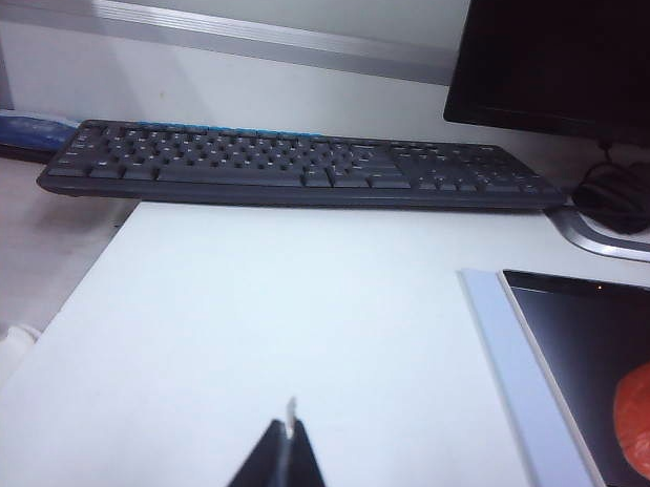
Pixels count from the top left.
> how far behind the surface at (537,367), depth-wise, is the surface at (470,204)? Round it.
0.16 metres
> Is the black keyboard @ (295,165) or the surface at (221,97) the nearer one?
The black keyboard @ (295,165)
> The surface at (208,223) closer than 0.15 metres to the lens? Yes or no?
No
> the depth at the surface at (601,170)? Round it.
0.51 metres
